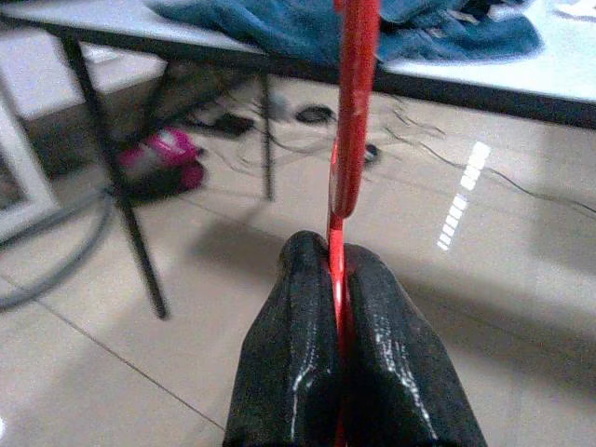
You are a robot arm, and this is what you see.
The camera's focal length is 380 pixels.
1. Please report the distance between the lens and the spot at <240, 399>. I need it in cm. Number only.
6.0
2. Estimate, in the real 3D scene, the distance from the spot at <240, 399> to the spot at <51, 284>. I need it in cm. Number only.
120.0
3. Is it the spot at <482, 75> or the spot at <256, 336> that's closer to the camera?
spot at <256, 336>
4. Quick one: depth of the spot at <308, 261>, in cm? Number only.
7.8
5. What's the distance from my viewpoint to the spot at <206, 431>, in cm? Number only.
76.1
